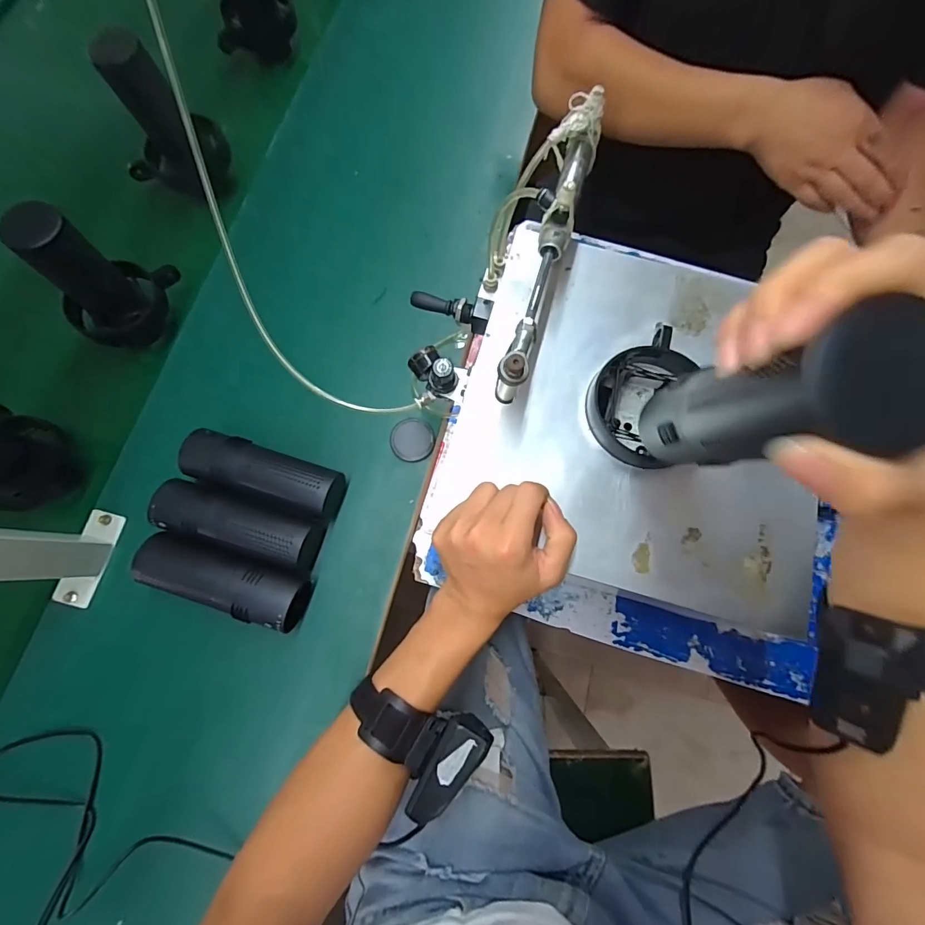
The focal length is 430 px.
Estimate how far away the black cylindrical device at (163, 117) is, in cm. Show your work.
Endpoints: (90, 41), (229, 193)
True size: about 24.4 cm
Size in the image = sqrt((229 - 90)^2 + (193 - 41)^2) = 206 px
Depth = focal length * true size / size in the image = 430 * 24.4 / 206 = 50.9 cm
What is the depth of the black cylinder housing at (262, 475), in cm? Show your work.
Endpoints: (181, 445), (342, 502)
True size: about 18.5 cm
Size in the image = sqrt((342 - 181)^2 + (502 - 445)^2) = 171 px
Depth = focal length * true size / size in the image = 430 * 18.5 / 171 = 46.5 cm
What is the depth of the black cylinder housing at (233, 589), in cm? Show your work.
Endpoints: (136, 553), (306, 611)
True size: about 18.6 cm
Size in the image = sqrt((306 - 136)^2 + (611 - 553)^2) = 180 px
Depth = focal length * true size / size in the image = 430 * 18.6 / 180 = 44.4 cm
